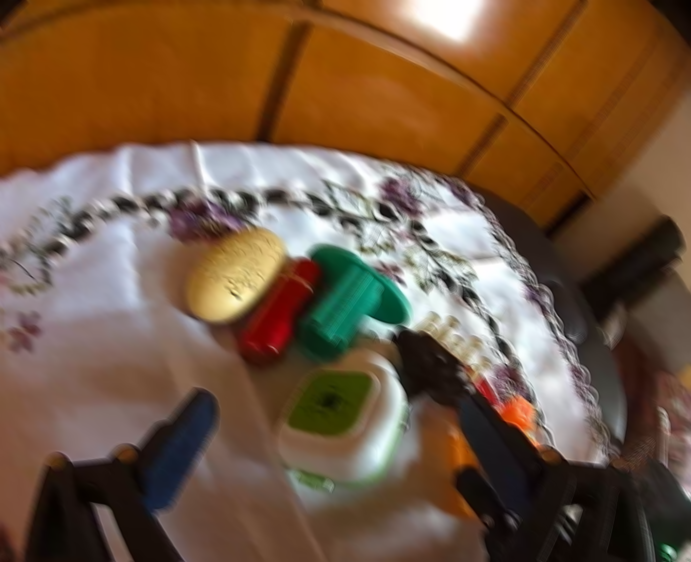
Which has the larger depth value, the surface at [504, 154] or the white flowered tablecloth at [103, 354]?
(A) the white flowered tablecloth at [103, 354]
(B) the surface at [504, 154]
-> (B) the surface at [504, 154]
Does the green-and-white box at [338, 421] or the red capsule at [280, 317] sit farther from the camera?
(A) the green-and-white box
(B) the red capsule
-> (B) the red capsule
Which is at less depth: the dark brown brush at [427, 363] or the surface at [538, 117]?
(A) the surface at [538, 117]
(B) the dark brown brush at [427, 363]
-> (B) the dark brown brush at [427, 363]
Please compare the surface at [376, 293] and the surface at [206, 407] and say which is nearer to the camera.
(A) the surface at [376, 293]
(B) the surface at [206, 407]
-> (B) the surface at [206, 407]
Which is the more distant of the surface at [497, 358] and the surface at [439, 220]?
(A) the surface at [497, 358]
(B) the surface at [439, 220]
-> (B) the surface at [439, 220]
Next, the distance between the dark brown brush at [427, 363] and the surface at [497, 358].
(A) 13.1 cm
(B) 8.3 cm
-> (A) 13.1 cm
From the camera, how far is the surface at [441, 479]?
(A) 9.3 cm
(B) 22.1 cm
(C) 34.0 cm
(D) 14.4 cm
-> (D) 14.4 cm
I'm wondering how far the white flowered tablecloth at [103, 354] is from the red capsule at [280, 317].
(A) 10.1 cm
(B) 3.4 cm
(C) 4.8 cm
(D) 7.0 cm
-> (A) 10.1 cm
